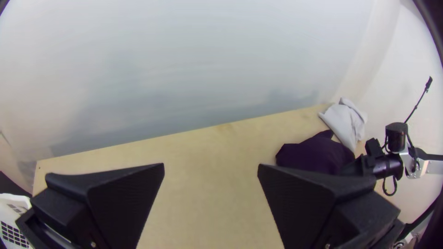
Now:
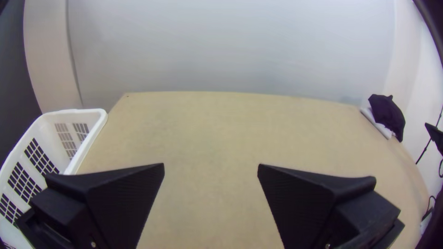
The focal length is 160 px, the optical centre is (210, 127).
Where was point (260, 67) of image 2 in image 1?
[174, 83]
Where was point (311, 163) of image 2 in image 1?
out of view
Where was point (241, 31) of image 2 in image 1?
[135, 41]
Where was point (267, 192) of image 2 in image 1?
on the gripper
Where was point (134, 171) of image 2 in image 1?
on the gripper
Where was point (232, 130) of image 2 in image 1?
hidden
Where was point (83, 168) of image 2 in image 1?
out of view
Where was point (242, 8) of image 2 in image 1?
[132, 6]
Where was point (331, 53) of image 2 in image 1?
[284, 43]
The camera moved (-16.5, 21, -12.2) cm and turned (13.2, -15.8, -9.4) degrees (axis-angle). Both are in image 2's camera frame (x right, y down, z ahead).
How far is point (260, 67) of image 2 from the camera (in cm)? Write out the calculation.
Same point in image 1: (174, 83)
Lens distortion: too large to triangulate
Estimated depth ≈ 57.4 cm
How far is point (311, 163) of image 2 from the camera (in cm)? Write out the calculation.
Same point in image 1: out of view, so can't triangulate
Estimated depth ≈ 27.0 cm
